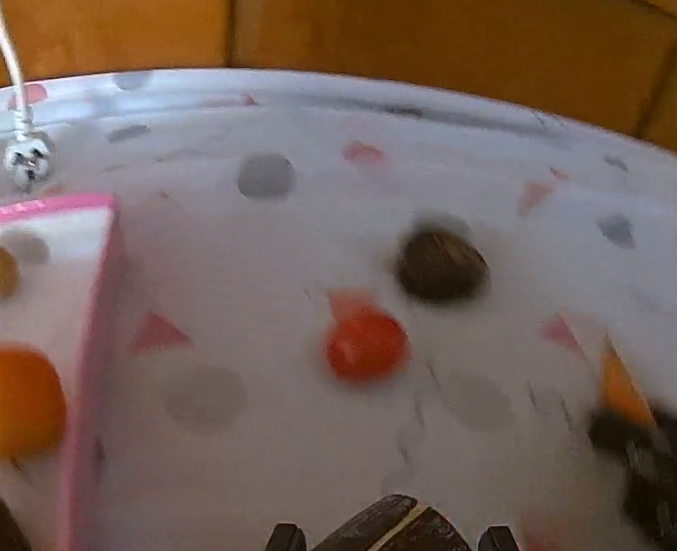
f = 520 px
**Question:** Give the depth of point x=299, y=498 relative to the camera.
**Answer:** 150 mm

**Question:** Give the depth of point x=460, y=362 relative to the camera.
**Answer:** 210 mm

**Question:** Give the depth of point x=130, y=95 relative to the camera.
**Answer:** 361 mm

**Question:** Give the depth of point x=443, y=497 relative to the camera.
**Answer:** 156 mm

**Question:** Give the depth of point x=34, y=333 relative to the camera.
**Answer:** 185 mm

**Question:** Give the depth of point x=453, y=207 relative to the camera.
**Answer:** 297 mm

